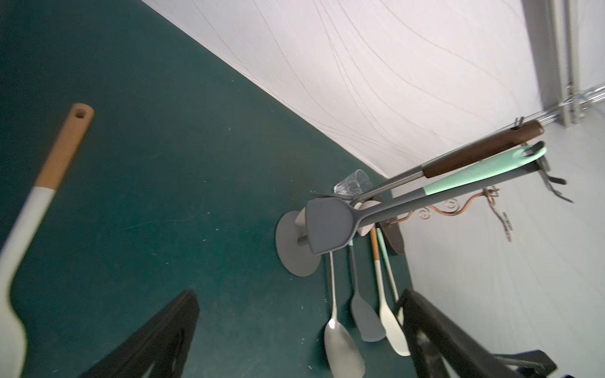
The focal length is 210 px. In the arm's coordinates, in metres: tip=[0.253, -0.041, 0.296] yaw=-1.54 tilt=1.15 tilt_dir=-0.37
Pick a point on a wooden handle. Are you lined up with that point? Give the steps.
Wooden handle: at (80, 114)
Where the gripper would land if it went straight down: (158, 310)
Gap right in the picture ≈ -0.163 m
Gap up in the picture ≈ 0.222 m
Picture right, in the arm's axes = (cos(yaw), sin(yaw)) = (cos(-1.54), sin(-1.54)) = (0.031, -1.000)
Picture up, in the arm's axes = (-sin(yaw), cos(yaw)) = (1.000, 0.031)
Move = gap right × picture right + gap up × picture up = -0.163 × (0.031, -1.000) + 0.222 × (1.000, 0.031) = (0.217, 0.170) m
Goal = tip + move = (0.253, -0.041) + (0.217, 0.170) = (0.470, 0.129) m
Distance to move = √(0.217² + 0.170²) = 0.276 m
Lined up (within 0.02 m)? 0.276 ≥ 0.02, so no
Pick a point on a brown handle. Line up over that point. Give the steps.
Brown handle: at (490, 146)
Where the gripper would land if it went straight down: (158, 310)
Gap right in the picture ≈ 0.215 m
Gap up in the picture ≈ 0.148 m
Picture right, in the arm's axes = (cos(yaw), sin(yaw)) = (cos(-1.54), sin(-1.54)) = (0.031, -1.000)
Picture up, in the arm's axes = (-sin(yaw), cos(yaw)) = (1.000, 0.031)
Move = gap right × picture right + gap up × picture up = 0.215 × (0.031, -1.000) + 0.148 × (1.000, 0.031) = (0.155, -0.210) m
Goal = tip + move = (0.253, -0.041) + (0.155, -0.210) = (0.408, -0.251) m
Distance to move = √(0.155² + (-0.210)²) = 0.261 m
Lined up before moving (within 0.02 m)? 0.261 ≥ 0.02, so no
